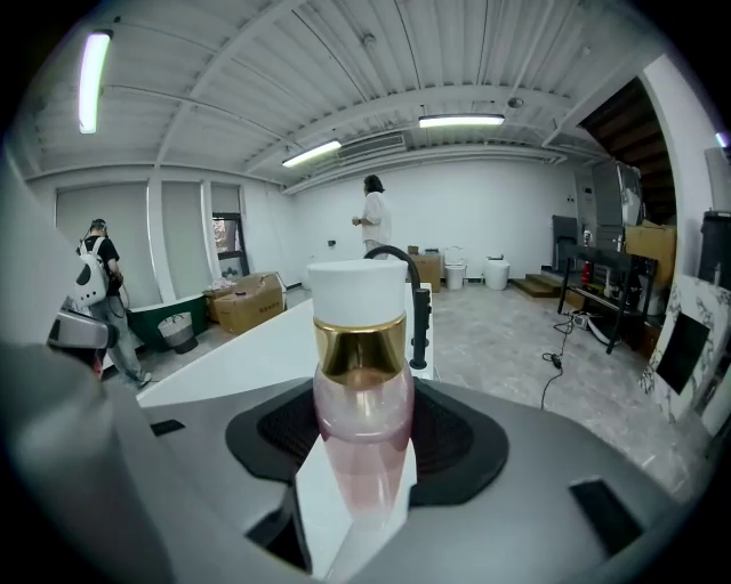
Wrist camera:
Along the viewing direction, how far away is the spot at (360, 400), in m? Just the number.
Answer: 0.07
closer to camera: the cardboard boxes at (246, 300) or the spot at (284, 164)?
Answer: cardboard boxes at (246, 300)
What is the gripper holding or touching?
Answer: It seems to be holding a clear pinkish bottle with a gold collar and a white cap.
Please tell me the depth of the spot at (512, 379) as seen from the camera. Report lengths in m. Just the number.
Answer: 0.86
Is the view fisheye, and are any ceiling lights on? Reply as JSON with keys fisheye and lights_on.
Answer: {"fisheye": true, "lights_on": true}
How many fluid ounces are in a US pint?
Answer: There are 16 US fluid ounces in a US pint.
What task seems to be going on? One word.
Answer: Grasping
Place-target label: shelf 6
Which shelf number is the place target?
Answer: The place target is shelf 6.
